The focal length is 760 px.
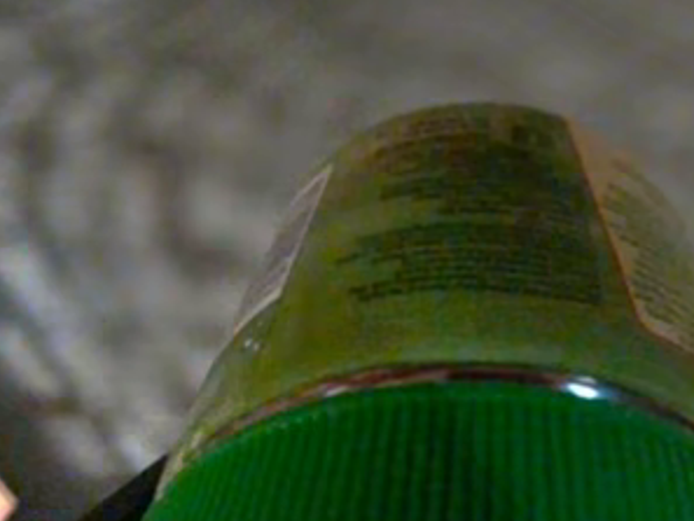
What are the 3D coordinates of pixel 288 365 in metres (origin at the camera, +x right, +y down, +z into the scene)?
(-0.005, 0.010, 0.072)

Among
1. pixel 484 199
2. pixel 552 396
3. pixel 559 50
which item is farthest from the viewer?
pixel 559 50

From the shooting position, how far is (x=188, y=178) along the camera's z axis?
0.768 ft

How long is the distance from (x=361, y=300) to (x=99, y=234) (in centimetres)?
18.3

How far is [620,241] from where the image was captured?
81mm

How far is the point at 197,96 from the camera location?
225 millimetres

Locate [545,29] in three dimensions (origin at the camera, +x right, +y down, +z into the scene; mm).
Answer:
(58, -68, 214)

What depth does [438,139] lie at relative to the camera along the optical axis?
0.095 metres

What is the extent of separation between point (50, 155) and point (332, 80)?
83mm

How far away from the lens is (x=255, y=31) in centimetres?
21.7

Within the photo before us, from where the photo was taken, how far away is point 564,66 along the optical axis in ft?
0.715

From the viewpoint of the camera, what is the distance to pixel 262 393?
7.1 centimetres

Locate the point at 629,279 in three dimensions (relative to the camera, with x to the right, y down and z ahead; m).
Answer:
(0.029, 0.002, 0.075)

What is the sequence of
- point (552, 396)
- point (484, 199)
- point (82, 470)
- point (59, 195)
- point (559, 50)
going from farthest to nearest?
point (82, 470) > point (59, 195) > point (559, 50) > point (484, 199) > point (552, 396)

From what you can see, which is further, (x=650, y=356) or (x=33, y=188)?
(x=33, y=188)

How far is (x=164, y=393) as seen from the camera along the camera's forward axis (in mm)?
261

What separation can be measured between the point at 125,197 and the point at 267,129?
0.047 metres

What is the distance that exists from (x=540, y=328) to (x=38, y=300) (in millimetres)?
212

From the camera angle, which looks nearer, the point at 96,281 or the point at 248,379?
the point at 248,379

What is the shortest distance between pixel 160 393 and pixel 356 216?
19.0cm

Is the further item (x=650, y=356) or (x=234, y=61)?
(x=234, y=61)

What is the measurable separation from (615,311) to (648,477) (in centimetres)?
1.7

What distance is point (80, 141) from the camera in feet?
0.755
